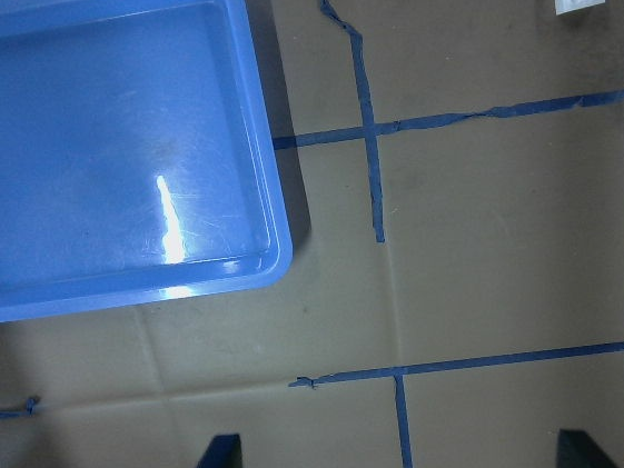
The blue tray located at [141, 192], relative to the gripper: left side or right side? left
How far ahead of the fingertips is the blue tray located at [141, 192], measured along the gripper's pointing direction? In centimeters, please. 32 centimeters
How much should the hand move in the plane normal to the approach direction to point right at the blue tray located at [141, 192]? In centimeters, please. 21 centimeters left / 8 centimeters up
